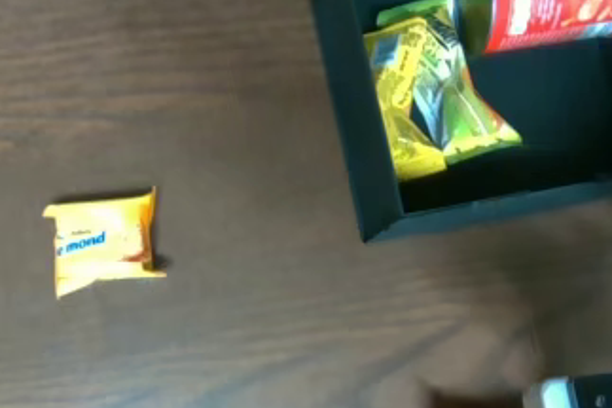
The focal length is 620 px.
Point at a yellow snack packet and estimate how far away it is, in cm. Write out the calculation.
Location: (103, 228)
Endpoints: (55, 251), (148, 236)
Apparent size = √((148 − 55)² + (251 − 236)²) = 94 px
Physical size ≈ 6.1 cm
Depth = focal length × physical size / apparent size = 620 × 6.1 / 94 = 40.2 cm
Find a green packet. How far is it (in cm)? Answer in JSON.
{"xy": [468, 129], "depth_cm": 39.2}
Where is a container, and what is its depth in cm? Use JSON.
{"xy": [603, 99], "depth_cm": 42.9}
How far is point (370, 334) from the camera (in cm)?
41.1
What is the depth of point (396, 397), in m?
0.41
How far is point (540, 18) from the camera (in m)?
0.38
